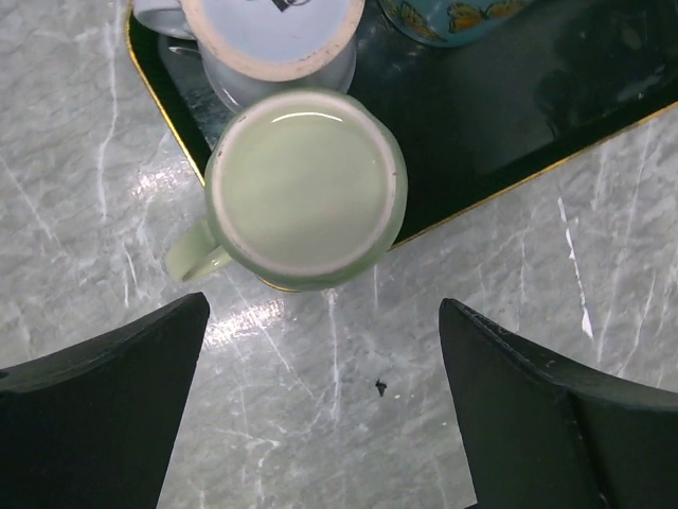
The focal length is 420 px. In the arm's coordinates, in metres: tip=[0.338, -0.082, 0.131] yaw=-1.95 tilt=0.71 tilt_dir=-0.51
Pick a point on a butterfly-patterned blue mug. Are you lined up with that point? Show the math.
Butterfly-patterned blue mug: pixel (443, 23)
Spot straight below the gripper: (318, 293)
Offset right in the picture ≈ 0.066 m
Offset up in the picture ≈ 0.124 m
Picture right, in the arm's axes = (cos(yaw), sin(yaw)) = (cos(-1.95), sin(-1.95)) = (-0.370, -0.929)
Picture up, in the arm's axes = (-sin(yaw), cos(yaw)) = (0.929, -0.370)
Move = offset right · picture right + offset up · picture up = 0.066 · (-0.370, -0.929) + 0.124 · (0.929, -0.370) = (0.091, -0.107) m
New position = tip + move = (0.338, -0.082) + (0.091, -0.107) = (0.429, -0.189) m
Length of the move = √(0.091² + (-0.107)²) = 0.140 m
Lined up (within 0.02 m)? 0.140 ≥ 0.02, so no
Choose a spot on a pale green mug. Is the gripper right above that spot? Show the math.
Pale green mug: pixel (307, 177)
Spot straight below the gripper: (318, 293)
Offset right in the picture ≈ -0.004 m
Offset up in the picture ≈ 0.046 m
Picture right, in the arm's axes = (cos(yaw), sin(yaw)) = (cos(-1.95), sin(-1.95)) = (-0.370, -0.929)
Picture up, in the arm's axes = (-sin(yaw), cos(yaw)) = (0.929, -0.370)
Move = offset right · picture right + offset up · picture up = -0.004 · (-0.370, -0.929) + 0.046 · (0.929, -0.370) = (0.044, -0.013) m
New position = tip + move = (0.338, -0.082) + (0.044, -0.013) = (0.382, -0.095) m
Length of the move = √(0.044² + (-0.013)²) = 0.046 m
Lined up (within 0.02 m)? 0.046 ≥ 0.02, so no
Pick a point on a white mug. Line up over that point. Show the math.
White mug: pixel (262, 48)
Spot straight below the gripper: (318, 293)
Offset right in the picture ≈ -0.020 m
Offset up in the picture ≈ 0.092 m
Picture right, in the arm's axes = (cos(yaw), sin(yaw)) = (cos(-1.95), sin(-1.95)) = (-0.370, -0.929)
Picture up, in the arm's axes = (-sin(yaw), cos(yaw)) = (0.929, -0.370)
Move = offset right · picture right + offset up · picture up = -0.020 · (-0.370, -0.929) + 0.092 · (0.929, -0.370) = (0.093, -0.015) m
New position = tip + move = (0.338, -0.082) + (0.093, -0.015) = (0.431, -0.097) m
Length of the move = √(0.093² + (-0.015)²) = 0.094 m
Lined up already (within 0.02 m)? 0.094 ≥ 0.02, so no
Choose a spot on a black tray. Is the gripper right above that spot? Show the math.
Black tray: pixel (483, 116)
Spot straight below the gripper: (318, 293)
Offset right in the picture ≈ 0.108 m
Offset up in the picture ≈ 0.086 m
Picture right, in the arm's axes = (cos(yaw), sin(yaw)) = (cos(-1.95), sin(-1.95)) = (-0.370, -0.929)
Picture up, in the arm's axes = (-sin(yaw), cos(yaw)) = (0.929, -0.370)
Move = offset right · picture right + offset up · picture up = 0.108 · (-0.370, -0.929) + 0.086 · (0.929, -0.370) = (0.040, -0.132) m
New position = tip + move = (0.338, -0.082) + (0.040, -0.132) = (0.378, -0.214) m
Length of the move = √(0.040² + (-0.132)²) = 0.138 m
Lined up (within 0.02 m)? 0.138 ≥ 0.02, so no
